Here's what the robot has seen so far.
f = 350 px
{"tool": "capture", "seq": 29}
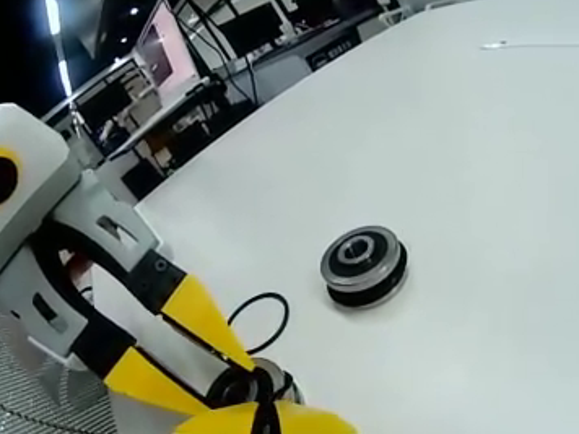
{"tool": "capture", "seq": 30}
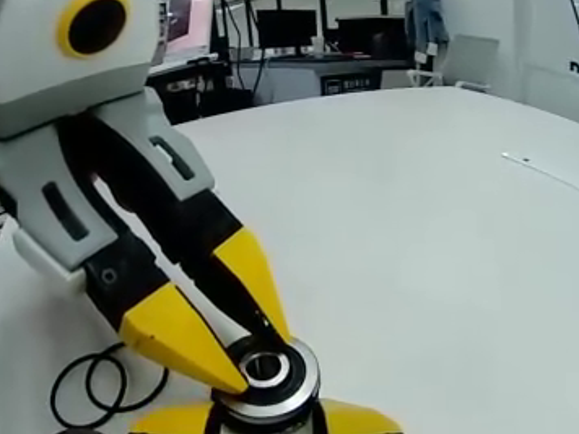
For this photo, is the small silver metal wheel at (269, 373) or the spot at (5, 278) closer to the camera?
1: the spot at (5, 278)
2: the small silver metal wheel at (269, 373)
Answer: 2
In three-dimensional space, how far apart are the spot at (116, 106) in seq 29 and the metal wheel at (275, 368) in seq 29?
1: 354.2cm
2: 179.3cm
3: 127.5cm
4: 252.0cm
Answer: 1
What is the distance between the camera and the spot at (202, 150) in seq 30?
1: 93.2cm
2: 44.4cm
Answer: 2
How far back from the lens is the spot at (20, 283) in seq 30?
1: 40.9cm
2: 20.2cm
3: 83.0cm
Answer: 2
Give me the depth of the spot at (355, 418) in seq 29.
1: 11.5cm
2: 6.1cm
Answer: 1
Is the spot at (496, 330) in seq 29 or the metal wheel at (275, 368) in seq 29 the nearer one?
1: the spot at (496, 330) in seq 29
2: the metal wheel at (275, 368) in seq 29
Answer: 1
